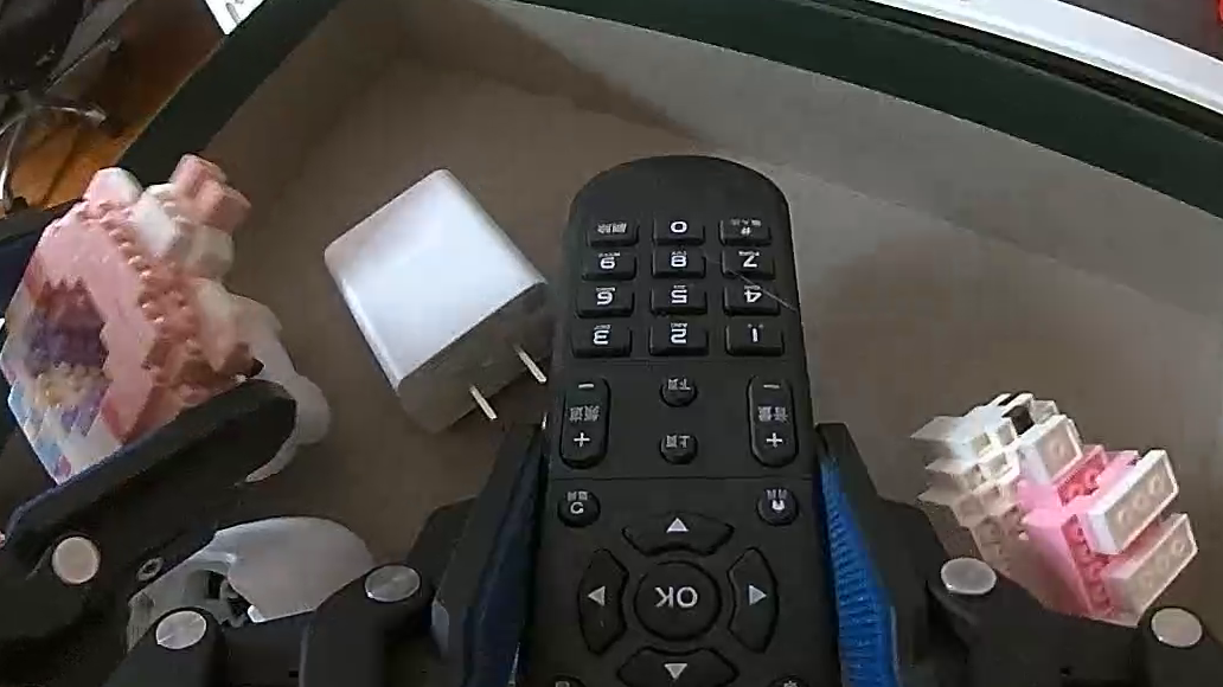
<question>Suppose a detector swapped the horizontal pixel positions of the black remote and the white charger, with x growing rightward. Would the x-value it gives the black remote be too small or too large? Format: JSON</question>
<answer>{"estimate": "too small"}</answer>
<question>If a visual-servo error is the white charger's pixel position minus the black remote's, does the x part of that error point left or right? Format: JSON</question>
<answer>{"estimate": "left"}</answer>
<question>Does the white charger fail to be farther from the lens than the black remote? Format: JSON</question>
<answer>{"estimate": "no"}</answer>
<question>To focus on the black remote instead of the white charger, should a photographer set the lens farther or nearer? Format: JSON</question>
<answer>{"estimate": "nearer"}</answer>
